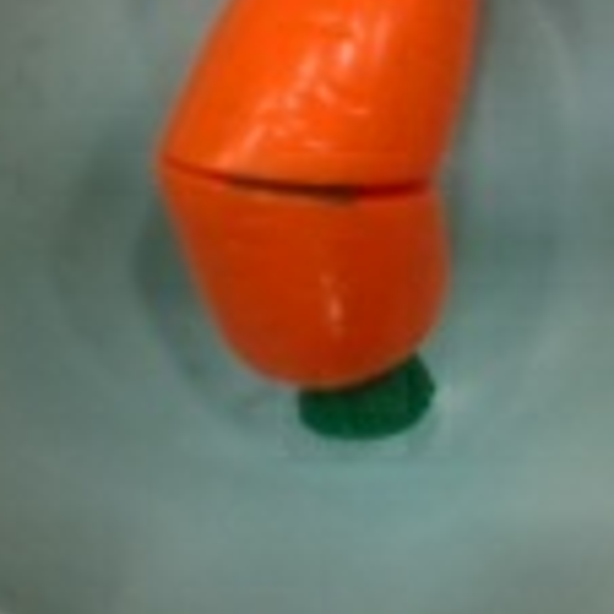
Question: Depth to the carrot @ (312, 182), please. No need to be exact. Answer in a sentence.
Answer: The distance between the lens and the carrot @ (312, 182) is 4 in.

Question: Where along the depth axis is the surface at (345, 274), counting from the camera? No need to be exact. Answer in a sentence.
Answer: The picture puts the surface at (345, 274) at a depth of 4 in.

Question: distance camera the surface at (459, 317)
No need to be exact. Answer in a sentence.
Answer: From the viewpoint of this photo, the surface at (459, 317) is 5 in away.

Question: From this vantage point, how far off is the surface at (290, 442)? No need to be exact. Answer in a sentence.
Answer: The surface at (290, 442) lies at roughly 5 in from the camera.

Question: What margin of depth does the surface at (258, 393) have over the surface at (40, 486)? No need to be exact. Answer in a sentence.
Answer: The surface at (258, 393) is more remote from the camera than the surface at (40, 486) by 1 in.

Question: Is it the surface at (67, 562) or the surface at (470, 377) that's farther from the camera? Answer in a sentence.
Answer: From the camera's viewpoint, the farther of the surface at (67, 562) and the surface at (470, 377) is the surface at (470, 377).

Question: Estimate the distance that separates the carrot @ (312, 182) and the surface at (459, 317). No need to be exact. Answer in a sentence.
Answer: The straight-line distance between the carrot @ (312, 182) and the surface at (459, 317) is 2 in.

Question: Not the pixel distance, the real one: how far is the surface at (345, 274) from the surface at (67, 562)? No need to be exact. Answer in a sentence.
Answer: The surface at (345, 274) and the surface at (67, 562) sit about 2 in from each other.

